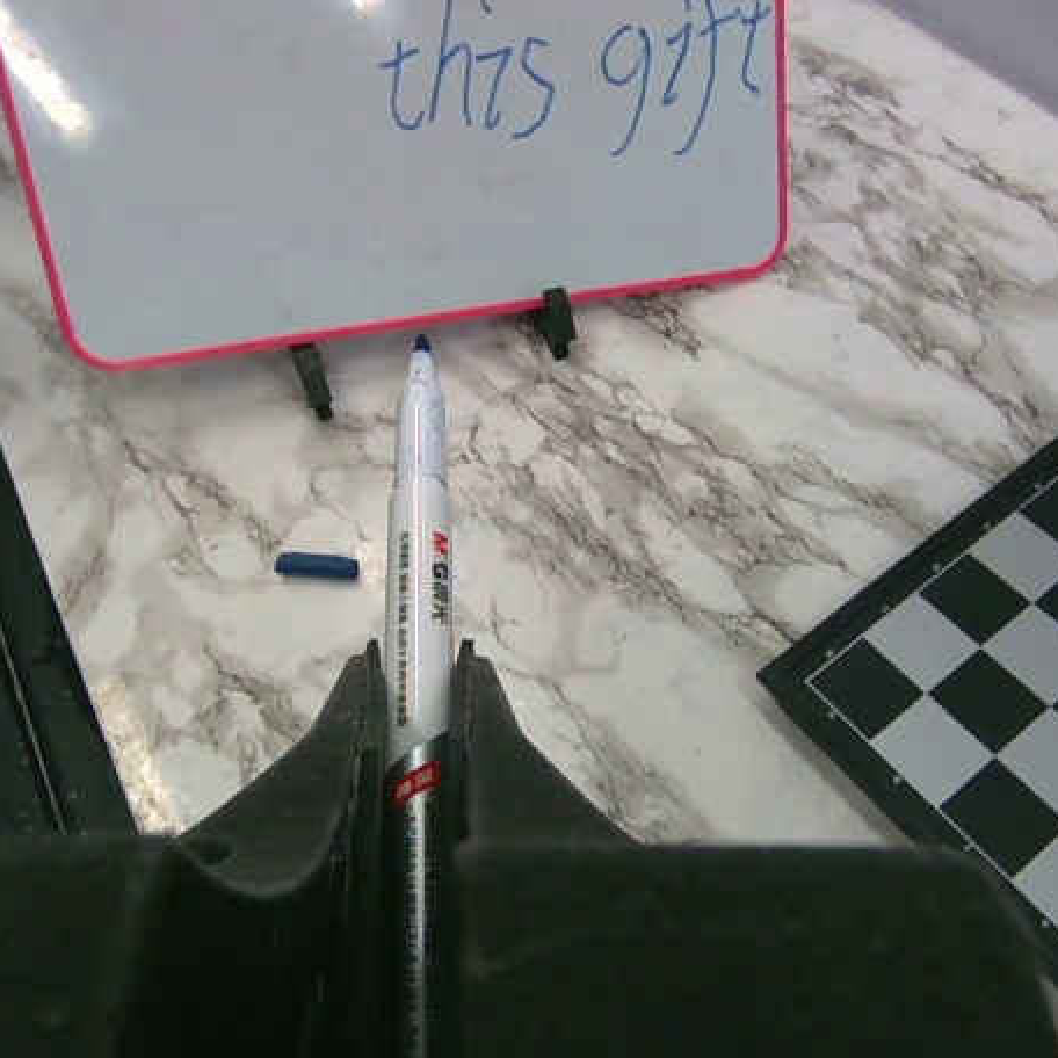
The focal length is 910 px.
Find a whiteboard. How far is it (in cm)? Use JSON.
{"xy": [256, 175], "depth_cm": 47.9}
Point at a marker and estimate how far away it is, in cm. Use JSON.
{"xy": [421, 602], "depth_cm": 13.0}
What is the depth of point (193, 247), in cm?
47.6
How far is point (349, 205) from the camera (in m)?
0.49
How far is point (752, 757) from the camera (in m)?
0.40
